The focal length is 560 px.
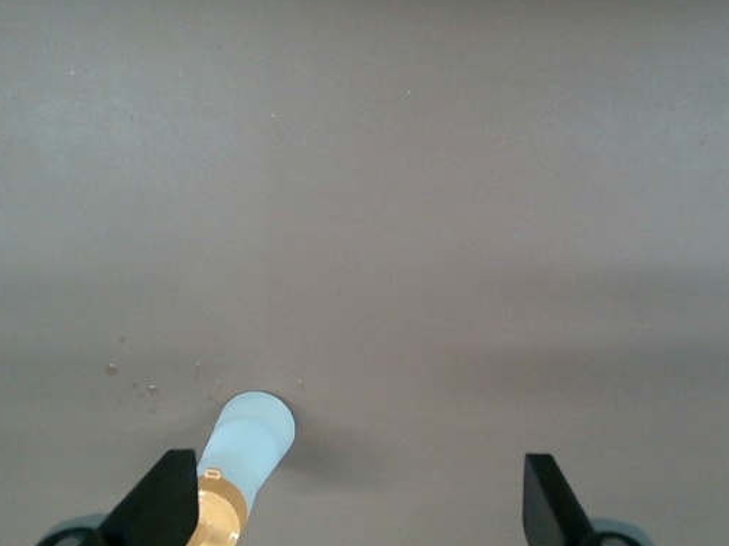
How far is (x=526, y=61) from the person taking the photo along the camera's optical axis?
467 mm

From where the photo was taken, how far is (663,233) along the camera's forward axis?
0.48m

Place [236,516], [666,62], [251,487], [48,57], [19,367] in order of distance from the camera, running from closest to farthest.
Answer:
[236,516], [251,487], [666,62], [48,57], [19,367]

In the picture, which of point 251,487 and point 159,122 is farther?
point 159,122

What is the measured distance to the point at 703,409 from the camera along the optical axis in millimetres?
507

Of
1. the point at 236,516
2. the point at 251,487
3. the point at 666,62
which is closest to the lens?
the point at 236,516

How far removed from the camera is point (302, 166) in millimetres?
493

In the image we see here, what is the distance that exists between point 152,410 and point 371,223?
0.889 ft

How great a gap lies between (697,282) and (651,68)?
7.71 inches

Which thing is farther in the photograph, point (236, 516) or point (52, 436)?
point (52, 436)

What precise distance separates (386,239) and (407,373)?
126 mm

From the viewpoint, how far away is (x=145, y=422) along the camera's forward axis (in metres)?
0.54

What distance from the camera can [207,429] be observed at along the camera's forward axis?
21.10 inches

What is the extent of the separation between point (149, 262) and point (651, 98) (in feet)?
1.53

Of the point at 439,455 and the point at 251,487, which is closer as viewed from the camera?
the point at 251,487

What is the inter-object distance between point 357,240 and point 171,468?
37.1 centimetres

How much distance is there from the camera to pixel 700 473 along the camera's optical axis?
0.52 meters

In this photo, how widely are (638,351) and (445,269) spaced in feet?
0.65

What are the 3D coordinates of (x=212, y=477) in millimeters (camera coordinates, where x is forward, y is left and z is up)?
(389, 103, -139)

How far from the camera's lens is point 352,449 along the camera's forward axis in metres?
0.53

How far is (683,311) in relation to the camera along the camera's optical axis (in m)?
0.49

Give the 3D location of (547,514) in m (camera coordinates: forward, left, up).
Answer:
(0.123, -0.041, -0.054)

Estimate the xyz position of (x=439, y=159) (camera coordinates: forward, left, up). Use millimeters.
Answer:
(485, -66, 99)
